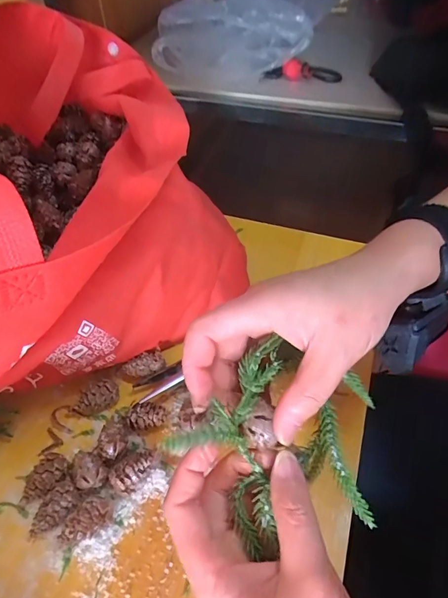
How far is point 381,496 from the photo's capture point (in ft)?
1.466

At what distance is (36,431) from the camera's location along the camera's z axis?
0.322 m

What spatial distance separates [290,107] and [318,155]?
0.085m

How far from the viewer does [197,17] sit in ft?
2.014

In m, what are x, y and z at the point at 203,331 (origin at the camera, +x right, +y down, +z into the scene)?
(-0.010, 0.016, 0.198)

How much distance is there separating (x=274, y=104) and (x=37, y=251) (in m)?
0.536

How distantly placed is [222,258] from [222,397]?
18.2 centimetres

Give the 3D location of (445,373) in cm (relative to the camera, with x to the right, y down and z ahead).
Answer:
(23.9, 8.0, 42.7)

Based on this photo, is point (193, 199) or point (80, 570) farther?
point (193, 199)

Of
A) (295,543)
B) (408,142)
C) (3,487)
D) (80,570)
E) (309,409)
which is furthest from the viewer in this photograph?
(408,142)

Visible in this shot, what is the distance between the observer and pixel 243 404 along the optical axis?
0.655ft

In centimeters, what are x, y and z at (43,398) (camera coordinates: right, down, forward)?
(-15.5, 8.5, 33.7)

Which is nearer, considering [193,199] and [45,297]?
[45,297]

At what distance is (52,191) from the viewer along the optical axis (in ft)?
1.338

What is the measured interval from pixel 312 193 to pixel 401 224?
0.530 m

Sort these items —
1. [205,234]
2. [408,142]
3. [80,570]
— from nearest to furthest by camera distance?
[80,570]
[205,234]
[408,142]

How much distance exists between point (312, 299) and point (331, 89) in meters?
0.588

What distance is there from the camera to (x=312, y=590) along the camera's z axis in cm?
16.0

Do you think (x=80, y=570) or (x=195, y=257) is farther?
(x=195, y=257)

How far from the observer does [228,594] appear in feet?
0.546

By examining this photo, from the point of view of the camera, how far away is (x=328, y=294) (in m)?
0.196

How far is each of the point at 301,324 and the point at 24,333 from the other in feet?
0.479

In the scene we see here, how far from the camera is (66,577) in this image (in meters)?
0.255
